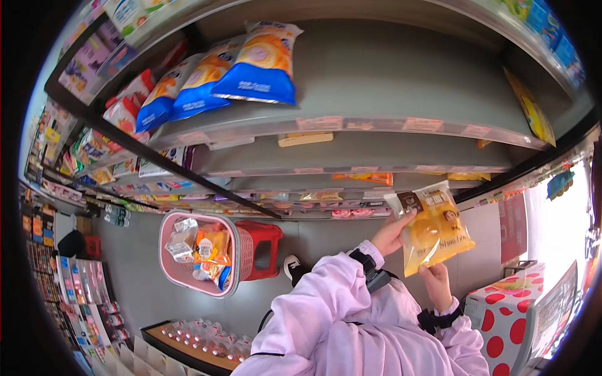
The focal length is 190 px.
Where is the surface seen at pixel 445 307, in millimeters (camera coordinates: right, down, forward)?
(274, 256, 265)

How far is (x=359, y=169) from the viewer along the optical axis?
39.4cm

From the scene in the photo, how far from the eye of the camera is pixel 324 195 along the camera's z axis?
711mm

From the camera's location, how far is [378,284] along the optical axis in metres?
0.335

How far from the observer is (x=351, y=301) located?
271 millimetres

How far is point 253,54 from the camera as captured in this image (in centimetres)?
19.5

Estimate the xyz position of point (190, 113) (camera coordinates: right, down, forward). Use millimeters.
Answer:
(-176, -102, 222)

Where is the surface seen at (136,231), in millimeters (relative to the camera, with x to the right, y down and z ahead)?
(-2148, 573, 1561)

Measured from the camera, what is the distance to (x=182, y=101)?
0.214 metres

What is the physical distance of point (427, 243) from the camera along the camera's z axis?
1.082 ft

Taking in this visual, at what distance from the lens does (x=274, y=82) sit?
21.4 centimetres

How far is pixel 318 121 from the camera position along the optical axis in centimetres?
22.8

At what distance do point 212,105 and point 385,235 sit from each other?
395 mm
